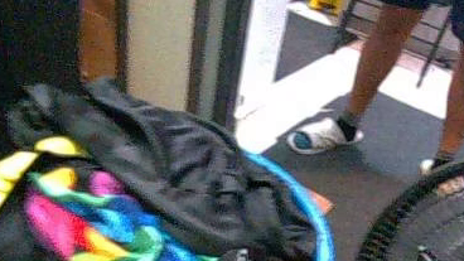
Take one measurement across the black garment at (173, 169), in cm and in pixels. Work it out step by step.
True span ≈ 30.0 cm
Edge pixels: (35, 86), (313, 253)
Span in pixels = sqrt((313 - 35)^2 + (253 - 86)^2) = 324 px
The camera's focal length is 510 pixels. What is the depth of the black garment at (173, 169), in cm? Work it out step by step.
Depth = focal length * true span / span in pixels = 510 * 30.0 / 324 = 47.2 cm
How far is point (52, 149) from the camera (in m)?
0.437
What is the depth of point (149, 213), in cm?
40.4
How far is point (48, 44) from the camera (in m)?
0.556
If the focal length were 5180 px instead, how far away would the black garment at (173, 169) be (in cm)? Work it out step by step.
Depth = focal length * true span / span in pixels = 5180 * 30.0 / 324 = 479.6 cm
